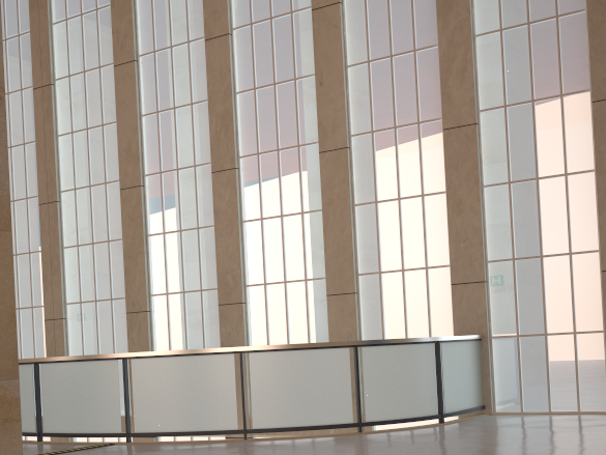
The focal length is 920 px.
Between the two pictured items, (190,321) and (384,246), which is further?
(190,321)

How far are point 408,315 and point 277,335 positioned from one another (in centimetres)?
372

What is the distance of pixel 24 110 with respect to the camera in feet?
94.5

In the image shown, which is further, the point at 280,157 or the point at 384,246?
the point at 280,157

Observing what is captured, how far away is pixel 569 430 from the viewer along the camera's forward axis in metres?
15.7

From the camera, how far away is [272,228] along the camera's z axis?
77.3 ft

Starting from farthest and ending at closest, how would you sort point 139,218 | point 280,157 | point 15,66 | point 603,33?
point 15,66, point 139,218, point 280,157, point 603,33

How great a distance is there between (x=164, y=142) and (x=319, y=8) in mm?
5740

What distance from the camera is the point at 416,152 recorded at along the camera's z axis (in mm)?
21602

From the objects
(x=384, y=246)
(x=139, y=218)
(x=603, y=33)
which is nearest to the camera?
(x=603, y=33)

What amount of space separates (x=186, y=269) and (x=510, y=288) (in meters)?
9.08

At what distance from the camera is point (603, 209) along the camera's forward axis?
751 inches

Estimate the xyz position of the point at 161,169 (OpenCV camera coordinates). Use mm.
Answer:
(-3914, -1574, 25639)

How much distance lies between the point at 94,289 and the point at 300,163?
7690 mm

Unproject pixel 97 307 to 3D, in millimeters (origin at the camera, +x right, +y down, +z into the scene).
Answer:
(-5975, 2319, 26582)

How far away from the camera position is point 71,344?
27.0 meters

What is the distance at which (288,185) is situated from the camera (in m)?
23.4

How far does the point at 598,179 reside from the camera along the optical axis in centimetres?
1919

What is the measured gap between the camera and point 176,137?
2543cm

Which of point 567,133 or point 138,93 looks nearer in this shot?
point 567,133

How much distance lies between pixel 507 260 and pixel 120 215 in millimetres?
11536

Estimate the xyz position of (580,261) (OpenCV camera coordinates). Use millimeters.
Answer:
(5834, 726, 19361)

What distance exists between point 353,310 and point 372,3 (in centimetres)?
728
